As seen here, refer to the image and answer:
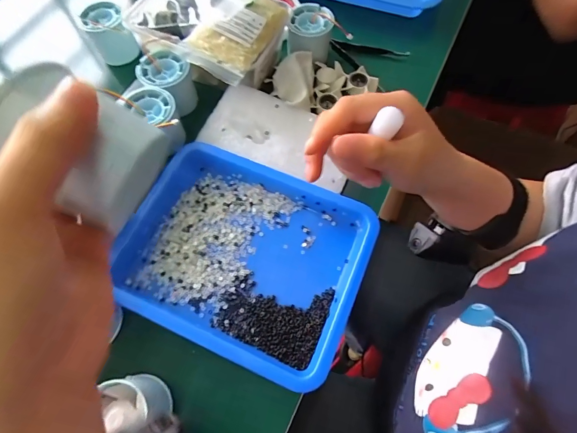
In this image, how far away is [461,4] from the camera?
0.616 m

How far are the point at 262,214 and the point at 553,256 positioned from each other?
0.238 metres

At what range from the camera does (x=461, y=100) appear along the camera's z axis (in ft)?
2.670

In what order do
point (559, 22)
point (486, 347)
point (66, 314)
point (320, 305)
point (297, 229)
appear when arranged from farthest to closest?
point (559, 22), point (297, 229), point (320, 305), point (486, 347), point (66, 314)

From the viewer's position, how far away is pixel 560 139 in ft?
2.727

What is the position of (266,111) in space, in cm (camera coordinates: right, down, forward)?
(-2.4, -11.5, 36.3)

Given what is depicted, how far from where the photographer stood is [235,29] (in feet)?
1.132

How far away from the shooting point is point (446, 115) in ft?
2.811

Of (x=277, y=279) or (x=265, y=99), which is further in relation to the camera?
(x=265, y=99)

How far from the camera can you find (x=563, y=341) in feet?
0.614

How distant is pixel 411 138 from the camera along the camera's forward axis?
0.681 feet

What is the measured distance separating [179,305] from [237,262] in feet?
0.214

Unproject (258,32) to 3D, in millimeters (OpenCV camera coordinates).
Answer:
(-31, -192, 345)

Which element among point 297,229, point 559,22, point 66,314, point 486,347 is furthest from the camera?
point 559,22

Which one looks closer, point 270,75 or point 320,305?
point 320,305

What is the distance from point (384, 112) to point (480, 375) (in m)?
0.178

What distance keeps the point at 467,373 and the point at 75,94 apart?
0.265 metres

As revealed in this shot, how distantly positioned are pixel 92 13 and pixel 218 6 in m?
0.181

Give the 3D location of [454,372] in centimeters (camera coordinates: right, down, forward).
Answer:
(11.4, 10.7, 22.7)

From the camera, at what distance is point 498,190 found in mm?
280

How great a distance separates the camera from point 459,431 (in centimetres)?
19.5

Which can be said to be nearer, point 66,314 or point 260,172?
point 66,314

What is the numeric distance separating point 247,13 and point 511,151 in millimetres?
840
